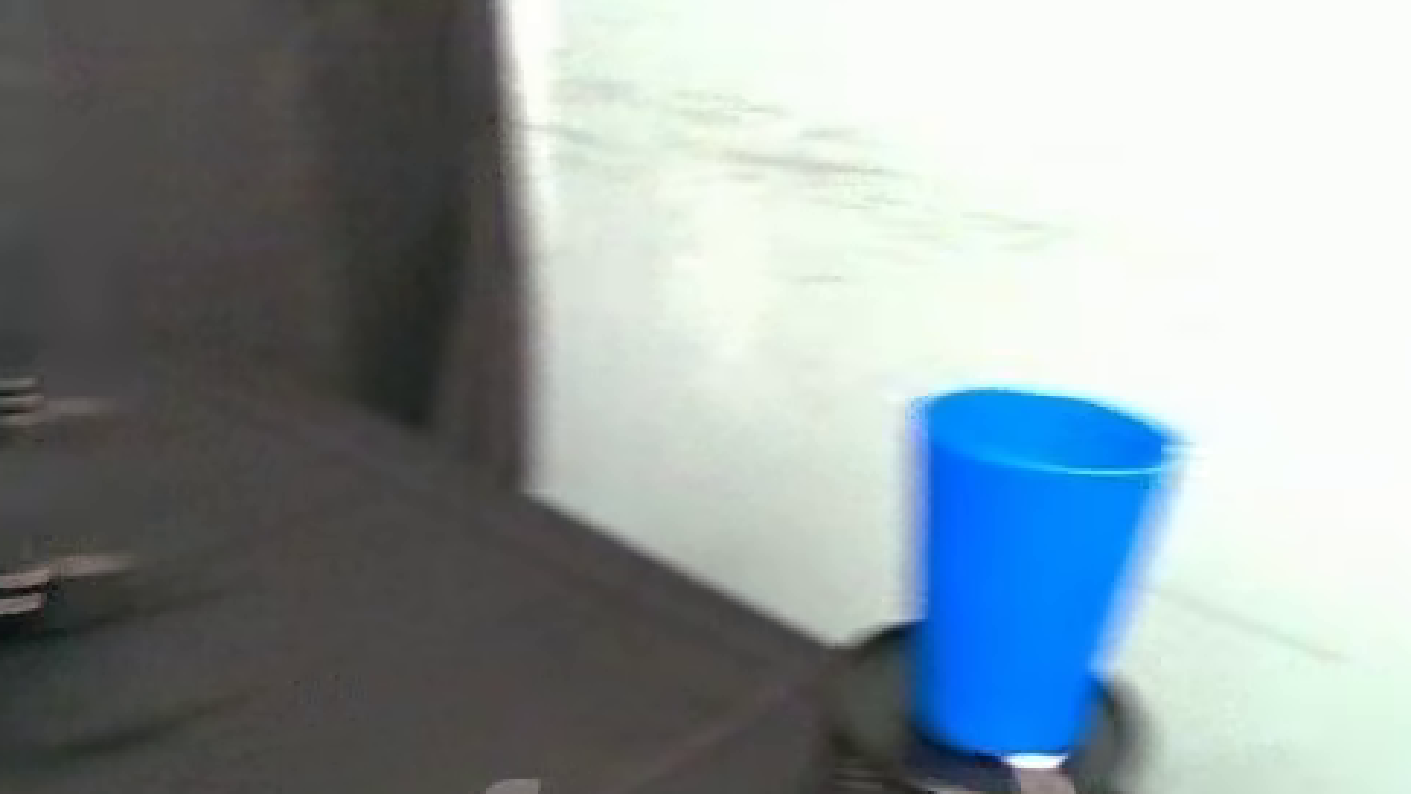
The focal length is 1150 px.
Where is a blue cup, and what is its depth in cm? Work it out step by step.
Pixel: (1040, 484)
Edges: (919, 572), (1129, 577)
Size in the image = √((1129 - 919)² + (577 - 572)²) = 210 px
Physical size ≈ 4.8 cm
Depth = focal length × physical size / size in the image = 1150 × 4.8 / 210 = 26.3 cm
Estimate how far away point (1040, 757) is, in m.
0.284
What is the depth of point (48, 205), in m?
0.754
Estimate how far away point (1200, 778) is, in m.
0.684
